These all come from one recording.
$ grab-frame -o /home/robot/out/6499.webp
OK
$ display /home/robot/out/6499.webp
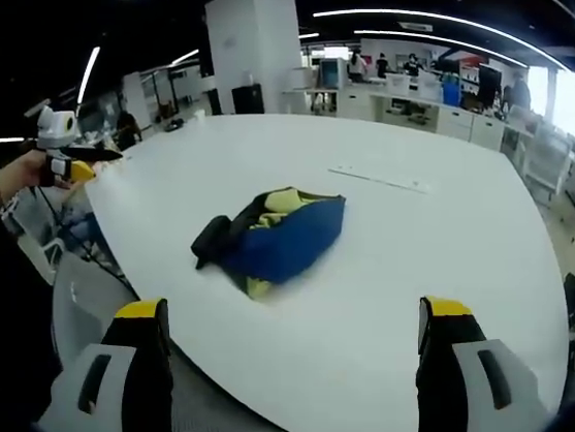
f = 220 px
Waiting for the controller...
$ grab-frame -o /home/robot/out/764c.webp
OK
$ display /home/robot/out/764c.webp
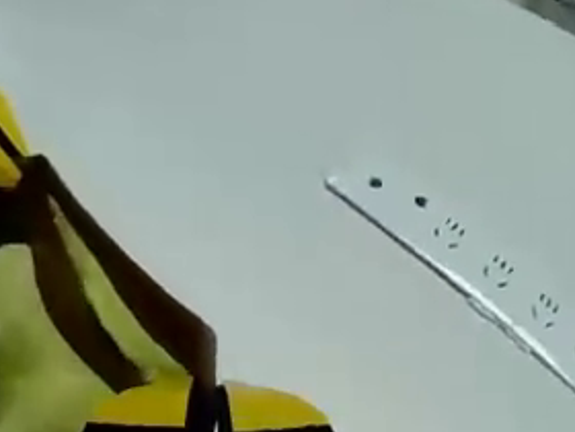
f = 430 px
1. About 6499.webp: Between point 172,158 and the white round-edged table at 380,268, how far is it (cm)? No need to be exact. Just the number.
96
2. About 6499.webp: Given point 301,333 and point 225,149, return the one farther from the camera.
point 225,149
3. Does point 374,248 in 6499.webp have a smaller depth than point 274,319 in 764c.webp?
no
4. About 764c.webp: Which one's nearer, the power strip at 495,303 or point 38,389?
point 38,389
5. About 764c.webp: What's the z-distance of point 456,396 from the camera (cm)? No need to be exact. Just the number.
20
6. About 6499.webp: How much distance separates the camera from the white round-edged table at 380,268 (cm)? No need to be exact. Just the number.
34
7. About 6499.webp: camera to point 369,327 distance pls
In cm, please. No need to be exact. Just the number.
26
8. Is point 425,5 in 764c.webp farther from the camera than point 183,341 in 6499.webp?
yes
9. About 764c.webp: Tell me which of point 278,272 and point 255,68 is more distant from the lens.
point 255,68
